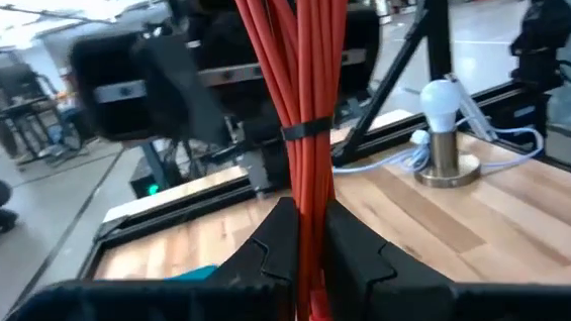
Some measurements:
(1) Relative to the camera, is the spot at column 357, row 200 farther off than the spot at column 547, row 242?
Solution: Yes.
(2) Does the spot at column 394, row 117 lie farther from the camera than the spot at column 45, row 107?
Solution: No.
(3) Please tell me the depth of the spot at column 563, row 138 as seen from the camera. (Unit: inches) Digits only.
Solution: 86.2
(4) How far off is the spot at column 62, row 213 from whoever took this picture in inches? Digits only.
Solution: 127.5
(5) Depth to the spot at column 89, row 56, please. (Unit: inches) Digits only.
Solution: 6.7
(6) Give me the direct distance from the spot at column 62, row 213 to the spot at column 89, row 56. (Unit: inches) Digits only.
Solution: 149.6
